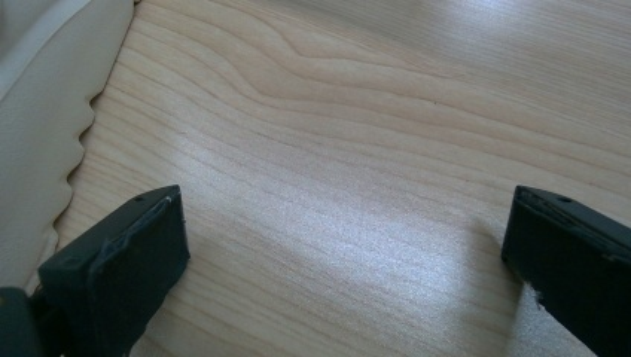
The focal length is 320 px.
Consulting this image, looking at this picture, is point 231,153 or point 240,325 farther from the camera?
point 231,153

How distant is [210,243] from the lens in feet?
0.33

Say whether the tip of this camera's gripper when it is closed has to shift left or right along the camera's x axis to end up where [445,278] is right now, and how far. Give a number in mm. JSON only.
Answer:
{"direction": "right", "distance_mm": 31}

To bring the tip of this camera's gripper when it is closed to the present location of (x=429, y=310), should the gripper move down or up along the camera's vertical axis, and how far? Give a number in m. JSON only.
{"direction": "down", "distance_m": 0.032}

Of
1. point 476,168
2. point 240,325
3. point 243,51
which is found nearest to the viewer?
point 240,325

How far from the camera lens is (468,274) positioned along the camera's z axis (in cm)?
9.8

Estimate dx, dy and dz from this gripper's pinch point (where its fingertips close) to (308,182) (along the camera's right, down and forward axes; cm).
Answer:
(-1.1, -0.5, -0.1)

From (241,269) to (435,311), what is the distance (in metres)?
0.06

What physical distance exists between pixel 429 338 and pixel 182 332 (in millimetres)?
70

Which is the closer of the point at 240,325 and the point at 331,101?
the point at 240,325

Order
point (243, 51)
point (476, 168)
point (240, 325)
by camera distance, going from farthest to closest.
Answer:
point (243, 51)
point (476, 168)
point (240, 325)

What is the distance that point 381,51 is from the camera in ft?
0.45

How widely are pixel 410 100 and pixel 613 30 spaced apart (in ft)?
0.34

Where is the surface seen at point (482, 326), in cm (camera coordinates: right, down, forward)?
(4.8, 4.2, 9.2)

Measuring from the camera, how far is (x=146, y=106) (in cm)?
12.5

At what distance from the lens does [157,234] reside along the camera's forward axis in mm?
72

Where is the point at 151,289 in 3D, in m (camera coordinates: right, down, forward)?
(-0.036, 0.025, 0.071)

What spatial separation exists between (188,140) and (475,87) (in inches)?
4.48

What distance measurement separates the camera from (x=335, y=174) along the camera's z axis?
0.11 metres

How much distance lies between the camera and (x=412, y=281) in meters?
0.10

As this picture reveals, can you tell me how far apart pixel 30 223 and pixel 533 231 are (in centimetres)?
13.5

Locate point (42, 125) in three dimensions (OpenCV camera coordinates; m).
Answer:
(-0.084, -0.016, 0.099)

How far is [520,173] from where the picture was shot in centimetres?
11.3

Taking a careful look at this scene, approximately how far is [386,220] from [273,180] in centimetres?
4.0

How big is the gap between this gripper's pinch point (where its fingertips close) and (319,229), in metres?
0.01

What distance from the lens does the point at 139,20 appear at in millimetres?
146

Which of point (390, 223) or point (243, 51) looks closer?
point (390, 223)
